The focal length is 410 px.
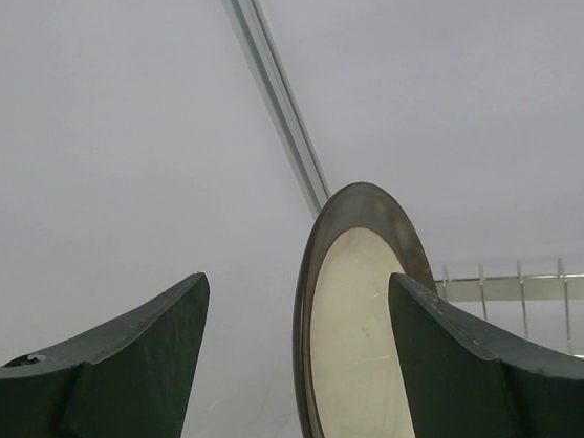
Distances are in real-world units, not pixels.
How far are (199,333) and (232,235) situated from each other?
1.019 ft

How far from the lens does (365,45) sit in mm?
481

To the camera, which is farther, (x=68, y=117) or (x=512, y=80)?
(x=512, y=80)

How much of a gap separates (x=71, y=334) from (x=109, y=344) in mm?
237

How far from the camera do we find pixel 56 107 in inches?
11.80

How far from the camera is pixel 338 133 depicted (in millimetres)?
559

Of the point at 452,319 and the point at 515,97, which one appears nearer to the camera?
the point at 452,319

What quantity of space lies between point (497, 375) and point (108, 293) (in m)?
0.303

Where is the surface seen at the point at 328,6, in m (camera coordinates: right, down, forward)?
(0.041, -0.239, 0.470)

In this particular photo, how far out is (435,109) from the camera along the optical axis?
0.496 m

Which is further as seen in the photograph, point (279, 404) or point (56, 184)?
point (279, 404)

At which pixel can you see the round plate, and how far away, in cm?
[357, 376], 23.4 cm

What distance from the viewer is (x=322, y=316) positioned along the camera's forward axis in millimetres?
210

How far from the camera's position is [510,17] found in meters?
0.417

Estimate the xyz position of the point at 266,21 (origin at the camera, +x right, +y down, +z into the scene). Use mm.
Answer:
(-30, -236, 501)

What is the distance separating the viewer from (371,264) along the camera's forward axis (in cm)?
26.9

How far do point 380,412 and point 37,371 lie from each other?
0.753 ft

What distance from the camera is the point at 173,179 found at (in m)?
0.387
